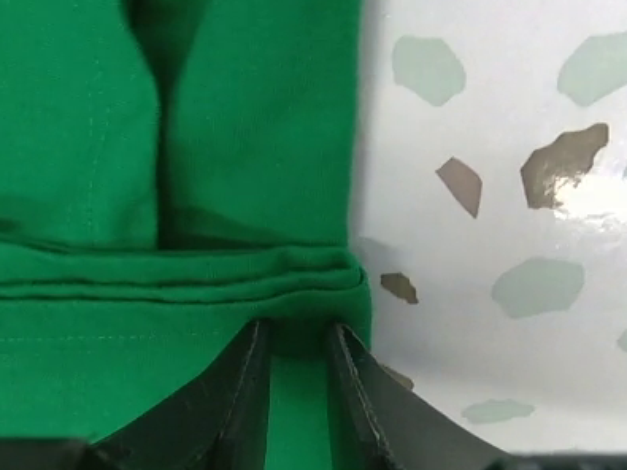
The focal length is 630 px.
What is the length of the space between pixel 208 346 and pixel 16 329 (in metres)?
0.051

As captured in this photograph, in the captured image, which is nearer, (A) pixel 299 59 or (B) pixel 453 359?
(A) pixel 299 59

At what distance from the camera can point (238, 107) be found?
0.132m

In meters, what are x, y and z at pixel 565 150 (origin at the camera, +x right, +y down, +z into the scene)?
(0.050, -0.017, 0.126)

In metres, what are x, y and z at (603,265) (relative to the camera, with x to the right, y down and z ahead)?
(0.062, 0.007, 0.133)

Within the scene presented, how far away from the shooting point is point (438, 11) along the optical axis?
122mm

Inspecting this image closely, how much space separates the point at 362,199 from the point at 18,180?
8.3cm

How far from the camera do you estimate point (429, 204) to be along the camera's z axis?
137mm

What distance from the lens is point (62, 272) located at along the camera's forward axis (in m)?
0.151

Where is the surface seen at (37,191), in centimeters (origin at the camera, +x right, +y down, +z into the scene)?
(-6.7, -1.1, 15.0)

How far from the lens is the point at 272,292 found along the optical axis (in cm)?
14.4

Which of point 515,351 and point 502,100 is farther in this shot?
point 515,351

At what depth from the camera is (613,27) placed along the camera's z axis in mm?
116

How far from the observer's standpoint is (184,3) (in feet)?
0.421

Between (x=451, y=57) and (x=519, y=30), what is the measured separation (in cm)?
1.3

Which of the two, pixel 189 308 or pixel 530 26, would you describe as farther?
pixel 189 308

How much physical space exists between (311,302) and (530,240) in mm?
50

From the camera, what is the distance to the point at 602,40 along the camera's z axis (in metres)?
0.117

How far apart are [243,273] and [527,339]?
6.7 cm

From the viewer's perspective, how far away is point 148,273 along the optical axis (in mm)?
147
